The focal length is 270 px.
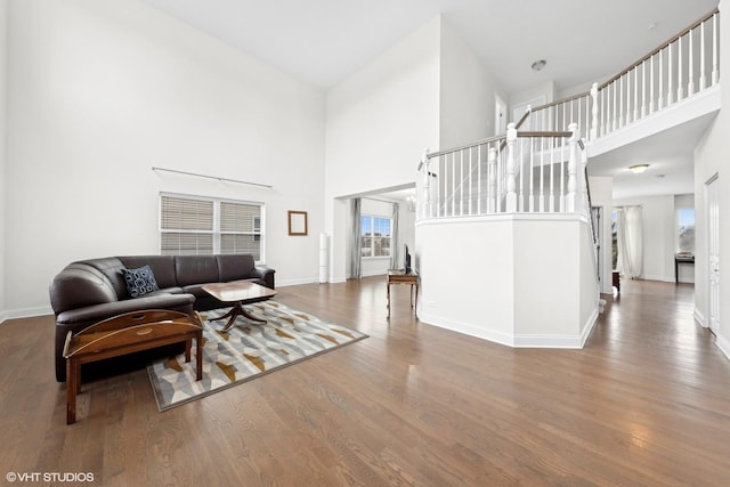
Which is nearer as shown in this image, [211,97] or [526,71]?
[211,97]

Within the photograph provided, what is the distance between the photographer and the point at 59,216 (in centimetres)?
417

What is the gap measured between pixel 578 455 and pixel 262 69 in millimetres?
8011

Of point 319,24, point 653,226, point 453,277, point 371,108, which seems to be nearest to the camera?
point 453,277

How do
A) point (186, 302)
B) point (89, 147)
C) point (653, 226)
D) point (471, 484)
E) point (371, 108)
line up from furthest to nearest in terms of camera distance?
1. point (653, 226)
2. point (371, 108)
3. point (89, 147)
4. point (186, 302)
5. point (471, 484)

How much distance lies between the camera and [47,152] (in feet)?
13.4

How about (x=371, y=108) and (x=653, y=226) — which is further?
(x=653, y=226)

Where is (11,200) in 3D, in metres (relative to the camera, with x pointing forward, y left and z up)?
(3.86, 4.99, 0.61)

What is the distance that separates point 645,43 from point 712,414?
24.3ft

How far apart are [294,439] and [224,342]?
73.3 inches

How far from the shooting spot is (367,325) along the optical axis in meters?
3.69

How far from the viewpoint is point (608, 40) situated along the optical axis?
5.64 meters

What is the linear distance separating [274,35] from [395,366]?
262 inches

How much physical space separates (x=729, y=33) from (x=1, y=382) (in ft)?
23.7

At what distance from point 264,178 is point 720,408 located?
712cm

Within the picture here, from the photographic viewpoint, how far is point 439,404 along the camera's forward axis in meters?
1.91

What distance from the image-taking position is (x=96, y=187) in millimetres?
4449

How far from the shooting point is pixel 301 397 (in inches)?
78.1

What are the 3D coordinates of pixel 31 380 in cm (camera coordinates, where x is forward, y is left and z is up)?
(217, 265, -109)

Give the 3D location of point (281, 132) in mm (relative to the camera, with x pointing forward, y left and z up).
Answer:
(6699, 2058, 2716)

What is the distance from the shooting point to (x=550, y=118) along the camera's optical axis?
19.2 feet

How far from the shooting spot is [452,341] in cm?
312

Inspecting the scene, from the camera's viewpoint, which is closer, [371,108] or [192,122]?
[192,122]
